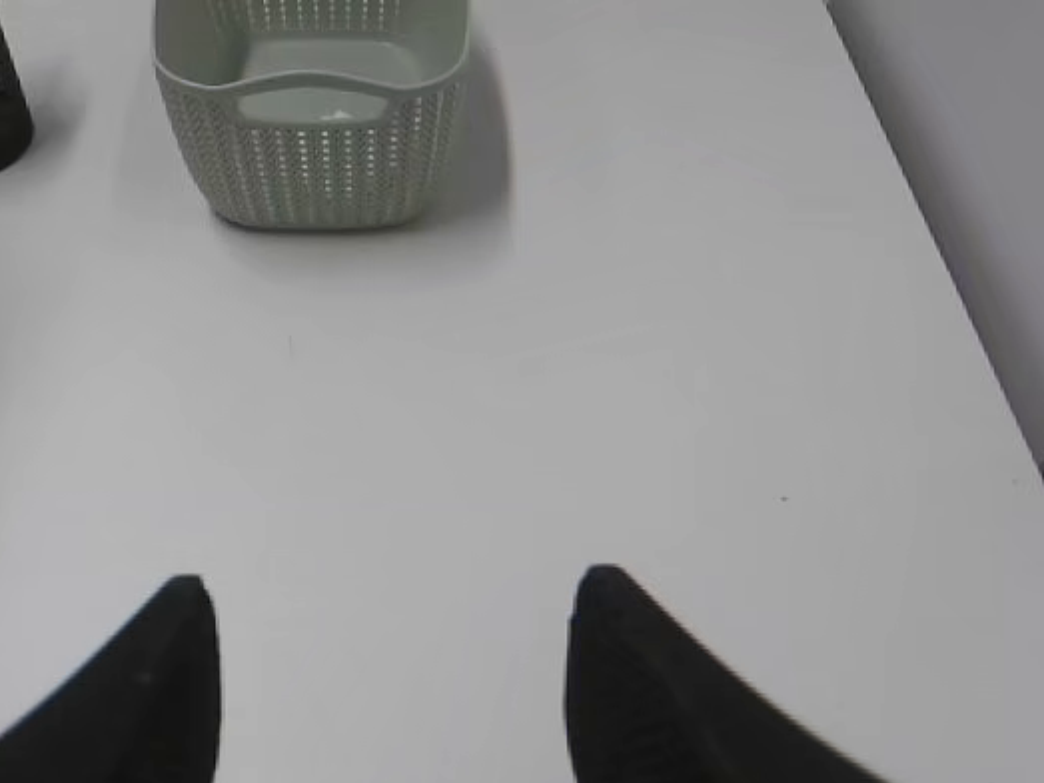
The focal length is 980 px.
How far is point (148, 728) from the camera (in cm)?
9.0
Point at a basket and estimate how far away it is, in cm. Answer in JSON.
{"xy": [318, 124], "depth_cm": 42.7}
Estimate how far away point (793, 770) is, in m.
0.077
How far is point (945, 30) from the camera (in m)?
0.519
